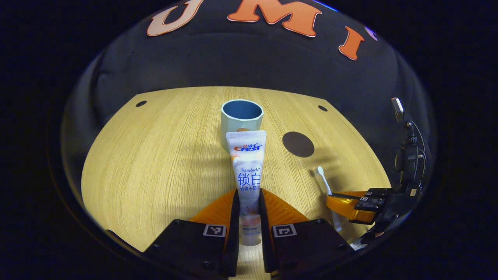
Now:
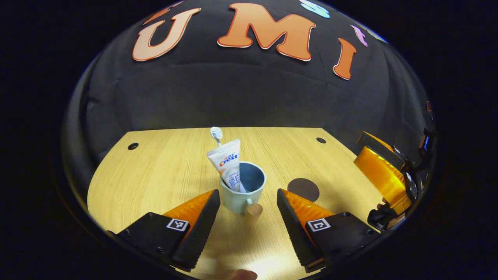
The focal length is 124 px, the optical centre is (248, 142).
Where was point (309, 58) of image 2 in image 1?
[314, 35]
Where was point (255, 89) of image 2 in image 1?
[261, 54]
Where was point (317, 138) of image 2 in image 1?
[319, 106]
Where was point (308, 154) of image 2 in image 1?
[307, 116]
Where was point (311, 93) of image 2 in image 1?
[315, 64]
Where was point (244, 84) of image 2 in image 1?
[250, 50]
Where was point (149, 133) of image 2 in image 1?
[157, 93]
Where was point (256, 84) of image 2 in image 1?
[261, 50]
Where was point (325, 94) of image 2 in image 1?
[329, 68]
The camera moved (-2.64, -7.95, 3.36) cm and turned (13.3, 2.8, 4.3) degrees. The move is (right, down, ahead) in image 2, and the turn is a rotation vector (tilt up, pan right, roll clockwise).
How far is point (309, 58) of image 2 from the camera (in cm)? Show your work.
In image 1: (314, 35)
Lens distortion: too large to triangulate
Depth by eye ~ 37.5 cm
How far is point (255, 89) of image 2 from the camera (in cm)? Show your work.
In image 1: (261, 54)
Lens distortion: too large to triangulate
Depth by eye ~ 46.5 cm
